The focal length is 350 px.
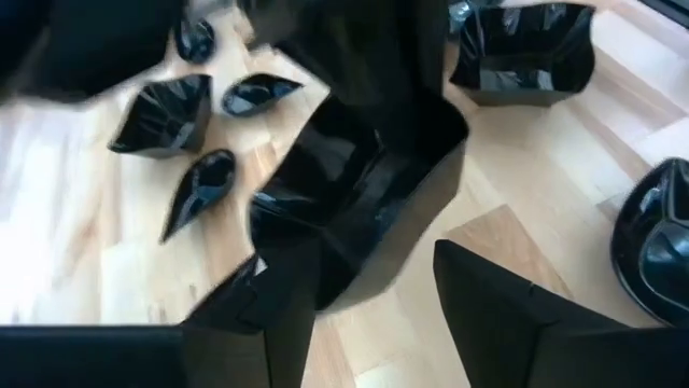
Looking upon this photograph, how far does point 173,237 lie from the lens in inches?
11.35

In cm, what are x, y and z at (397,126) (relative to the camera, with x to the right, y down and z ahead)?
(1.8, -2.5, 12.3)

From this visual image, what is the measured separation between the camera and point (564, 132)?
24.1cm

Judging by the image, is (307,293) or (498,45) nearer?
(307,293)

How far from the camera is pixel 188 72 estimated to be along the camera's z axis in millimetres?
396

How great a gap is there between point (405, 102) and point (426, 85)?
0.033 ft

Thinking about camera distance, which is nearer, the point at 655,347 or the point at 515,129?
the point at 655,347

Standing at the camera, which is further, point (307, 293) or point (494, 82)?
point (494, 82)

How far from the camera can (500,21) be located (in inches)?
10.72

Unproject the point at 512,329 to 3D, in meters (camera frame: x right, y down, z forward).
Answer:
(0.031, 0.025, 0.065)

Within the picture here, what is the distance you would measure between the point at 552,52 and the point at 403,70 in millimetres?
218

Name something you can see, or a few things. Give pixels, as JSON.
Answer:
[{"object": "squarish glossy black dish", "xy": [355, 183]}]

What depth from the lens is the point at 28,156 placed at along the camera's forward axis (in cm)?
40.1

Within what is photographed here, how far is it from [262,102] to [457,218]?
0.203 meters

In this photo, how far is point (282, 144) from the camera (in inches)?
11.99

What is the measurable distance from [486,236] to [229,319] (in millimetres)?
195

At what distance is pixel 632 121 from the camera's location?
0.232 metres

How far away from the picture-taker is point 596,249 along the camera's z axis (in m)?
0.202
